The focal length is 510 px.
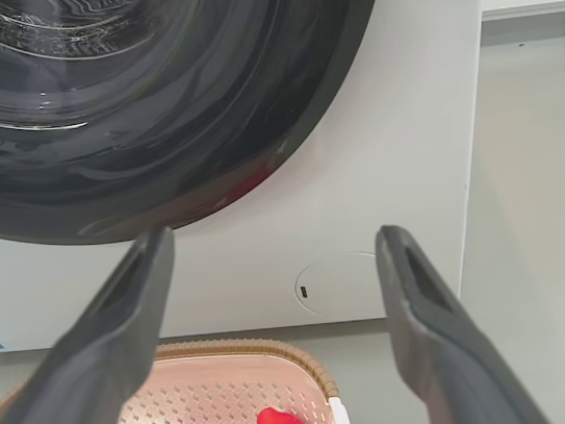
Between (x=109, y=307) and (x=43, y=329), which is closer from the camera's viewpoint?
(x=109, y=307)

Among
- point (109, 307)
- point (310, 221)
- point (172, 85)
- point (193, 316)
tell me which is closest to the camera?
point (109, 307)

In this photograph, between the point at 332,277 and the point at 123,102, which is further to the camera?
the point at 332,277

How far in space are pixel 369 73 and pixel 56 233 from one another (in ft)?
0.92

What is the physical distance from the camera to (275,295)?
0.52 m

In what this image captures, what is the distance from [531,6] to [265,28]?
793mm

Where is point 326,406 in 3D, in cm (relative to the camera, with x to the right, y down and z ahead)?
(3.2, 14.1, 36.8)

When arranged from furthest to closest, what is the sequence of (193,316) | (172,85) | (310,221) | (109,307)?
(193,316) → (310,221) → (172,85) → (109,307)

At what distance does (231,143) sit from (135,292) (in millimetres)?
292

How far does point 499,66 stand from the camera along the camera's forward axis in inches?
38.98

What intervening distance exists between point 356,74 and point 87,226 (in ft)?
0.80

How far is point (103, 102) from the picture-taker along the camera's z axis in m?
0.39

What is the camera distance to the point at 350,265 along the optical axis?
1.627 feet

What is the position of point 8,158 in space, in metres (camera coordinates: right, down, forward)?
(-0.212, -0.041, 0.408)

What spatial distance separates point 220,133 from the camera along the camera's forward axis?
1.233ft

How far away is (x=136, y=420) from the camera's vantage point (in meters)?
0.47

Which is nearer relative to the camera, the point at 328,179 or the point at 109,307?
the point at 109,307

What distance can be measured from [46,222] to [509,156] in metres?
0.65

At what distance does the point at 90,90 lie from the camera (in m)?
0.39

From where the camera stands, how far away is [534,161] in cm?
75.3

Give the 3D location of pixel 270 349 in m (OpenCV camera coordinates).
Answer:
(-0.009, 0.110, 0.410)

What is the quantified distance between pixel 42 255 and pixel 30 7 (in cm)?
22.0

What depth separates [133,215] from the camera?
1.361 ft
